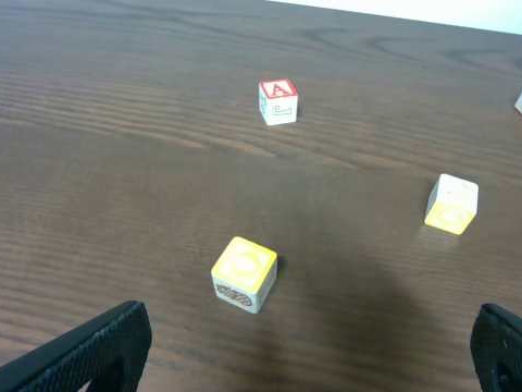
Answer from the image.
1. How far apart are the fingertips and the yellow block at (244, 265)?
a) 28 mm
b) 243 mm
c) 118 mm
d) 57 mm
c
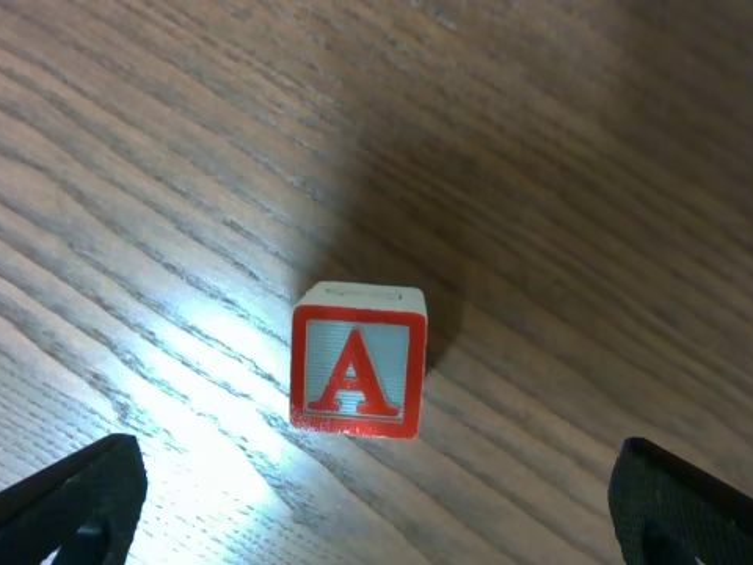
2. How far apart are the fingertips and the block?
a) 54 mm
b) 30 mm
b
